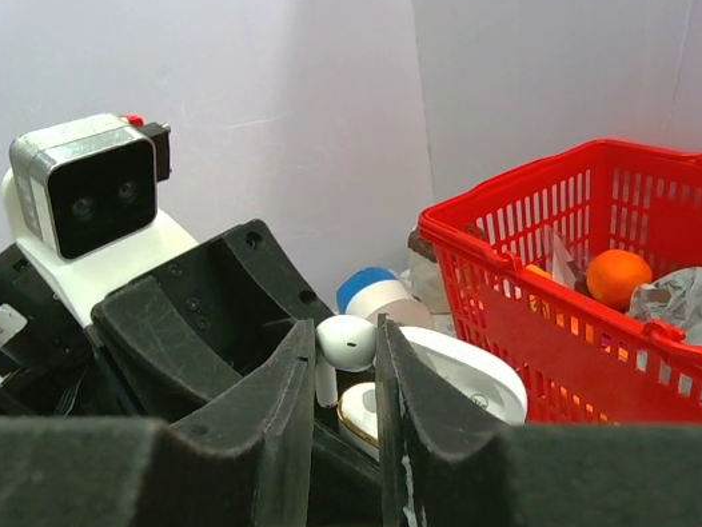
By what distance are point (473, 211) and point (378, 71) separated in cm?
36.4

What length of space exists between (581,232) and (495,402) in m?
0.642

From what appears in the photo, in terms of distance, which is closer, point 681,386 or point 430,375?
point 430,375

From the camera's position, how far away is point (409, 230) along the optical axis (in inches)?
39.76

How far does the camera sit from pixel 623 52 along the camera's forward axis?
636 millimetres

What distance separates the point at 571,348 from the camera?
46.0 centimetres

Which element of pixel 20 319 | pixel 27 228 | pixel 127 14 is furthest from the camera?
pixel 127 14

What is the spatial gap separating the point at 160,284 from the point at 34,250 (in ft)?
0.155

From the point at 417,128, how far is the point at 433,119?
32 millimetres

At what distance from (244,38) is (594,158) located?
497mm

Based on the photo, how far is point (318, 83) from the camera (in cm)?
80.2

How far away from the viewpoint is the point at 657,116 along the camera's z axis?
636 mm

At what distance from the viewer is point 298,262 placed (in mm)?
886

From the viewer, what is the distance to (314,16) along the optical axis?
76.4 centimetres

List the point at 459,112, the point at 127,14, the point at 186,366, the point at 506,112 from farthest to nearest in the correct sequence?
the point at 459,112 > the point at 506,112 > the point at 127,14 > the point at 186,366

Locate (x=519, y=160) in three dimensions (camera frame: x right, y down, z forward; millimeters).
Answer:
(267, -162, 827)

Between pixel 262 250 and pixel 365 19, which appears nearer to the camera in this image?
pixel 262 250

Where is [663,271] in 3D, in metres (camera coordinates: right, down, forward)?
(0.402, 0.010, 0.666)

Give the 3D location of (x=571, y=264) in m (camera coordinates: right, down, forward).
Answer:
(0.296, 0.002, 0.701)

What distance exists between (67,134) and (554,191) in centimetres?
61.6

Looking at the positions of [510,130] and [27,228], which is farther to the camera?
[510,130]

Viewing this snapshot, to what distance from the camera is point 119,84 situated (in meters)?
0.648

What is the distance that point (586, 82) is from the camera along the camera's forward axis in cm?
68.8
